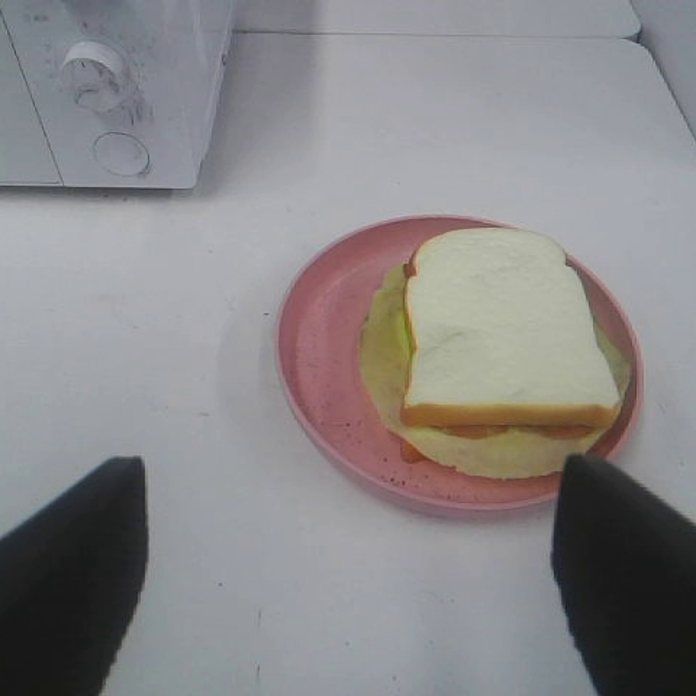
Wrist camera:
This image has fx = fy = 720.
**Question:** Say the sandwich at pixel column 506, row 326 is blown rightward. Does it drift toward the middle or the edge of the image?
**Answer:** the edge

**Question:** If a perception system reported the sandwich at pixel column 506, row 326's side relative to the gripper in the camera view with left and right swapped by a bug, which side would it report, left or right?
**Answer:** left

